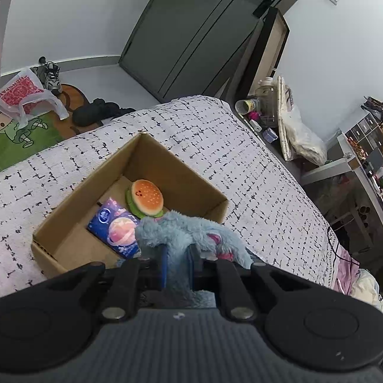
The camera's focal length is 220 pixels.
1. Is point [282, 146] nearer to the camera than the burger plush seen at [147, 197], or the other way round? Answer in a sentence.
Between the burger plush seen at [147, 197] and point [282, 146], the lens is nearest to the burger plush seen at [147, 197].
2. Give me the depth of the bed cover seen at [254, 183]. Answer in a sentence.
The camera sees the bed cover seen at [254, 183] at a depth of 543 mm.
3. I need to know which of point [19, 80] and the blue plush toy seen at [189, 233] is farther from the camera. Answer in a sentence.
As for point [19, 80] and the blue plush toy seen at [189, 233], the farther away is point [19, 80].
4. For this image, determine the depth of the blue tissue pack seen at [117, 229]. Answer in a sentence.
Along the camera's viewing axis, the blue tissue pack seen at [117, 229] is 267 mm out.
